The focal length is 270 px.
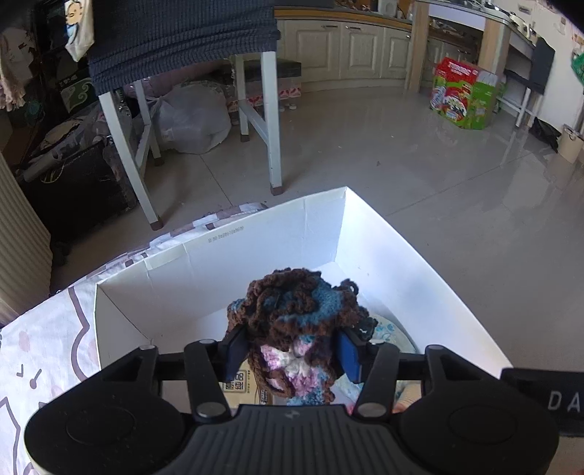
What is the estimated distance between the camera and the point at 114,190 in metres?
0.607

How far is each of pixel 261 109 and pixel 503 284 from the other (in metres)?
1.083

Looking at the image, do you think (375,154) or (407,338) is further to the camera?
(375,154)

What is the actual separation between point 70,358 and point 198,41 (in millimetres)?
542

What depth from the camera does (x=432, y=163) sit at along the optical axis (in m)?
0.831

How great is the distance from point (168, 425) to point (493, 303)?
659 mm

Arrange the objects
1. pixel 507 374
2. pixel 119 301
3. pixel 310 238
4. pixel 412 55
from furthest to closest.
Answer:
pixel 412 55 > pixel 310 238 > pixel 119 301 > pixel 507 374

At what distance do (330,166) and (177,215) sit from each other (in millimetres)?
470

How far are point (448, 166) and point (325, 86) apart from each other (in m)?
0.878

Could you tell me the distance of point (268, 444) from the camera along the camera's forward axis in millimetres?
49

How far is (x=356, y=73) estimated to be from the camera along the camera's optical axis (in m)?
1.283

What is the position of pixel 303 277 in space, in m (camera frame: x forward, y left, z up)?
(0.152, -0.007, -0.006)

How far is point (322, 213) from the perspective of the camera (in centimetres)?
27.8

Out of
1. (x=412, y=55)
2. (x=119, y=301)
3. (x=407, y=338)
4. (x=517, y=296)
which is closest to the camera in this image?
(x=119, y=301)

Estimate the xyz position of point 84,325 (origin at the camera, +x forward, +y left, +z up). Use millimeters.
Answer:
(289, 285, -81)

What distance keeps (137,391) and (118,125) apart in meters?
0.556

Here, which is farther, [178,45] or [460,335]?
[178,45]

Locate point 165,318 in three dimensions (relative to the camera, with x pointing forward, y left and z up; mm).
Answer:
(267, 135, -56)

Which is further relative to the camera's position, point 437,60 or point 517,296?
point 437,60

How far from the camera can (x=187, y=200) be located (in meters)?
0.707

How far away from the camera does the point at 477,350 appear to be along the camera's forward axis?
173 millimetres

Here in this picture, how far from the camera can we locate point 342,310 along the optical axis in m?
0.131

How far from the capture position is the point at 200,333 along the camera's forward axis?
0.944 ft
